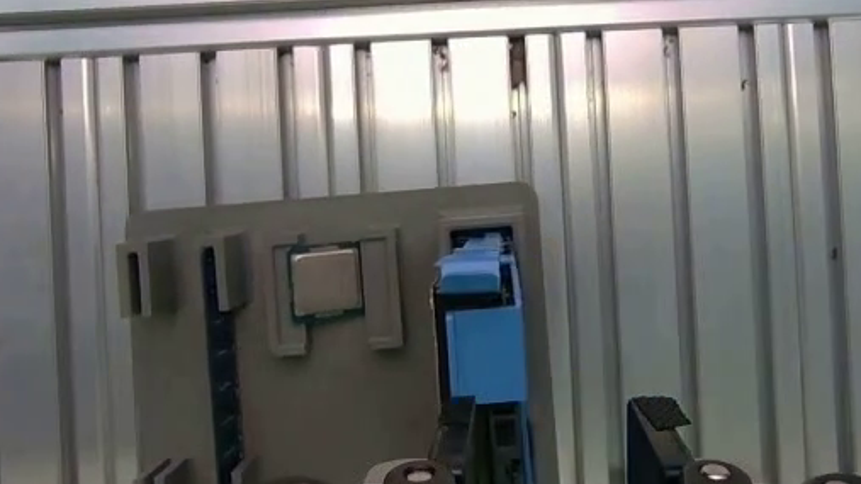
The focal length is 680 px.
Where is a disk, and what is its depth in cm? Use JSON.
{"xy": [483, 338], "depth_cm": 18.7}
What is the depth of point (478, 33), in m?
0.349
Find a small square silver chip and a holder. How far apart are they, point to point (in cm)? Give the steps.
Small square silver chip: pixel (323, 284), depth ≈ 32.6 cm
Holder: pixel (340, 432), depth ≈ 33.4 cm
Gap across the image ≈ 7.5 cm
Depth gap = 33.4 − 32.6 = 0.8 cm
Straight-line distance = √(gap across the image² + depth gap²) = √(7.5² + 0.8²) = 7.5 cm
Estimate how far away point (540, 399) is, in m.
0.336
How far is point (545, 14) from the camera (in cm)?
35.0
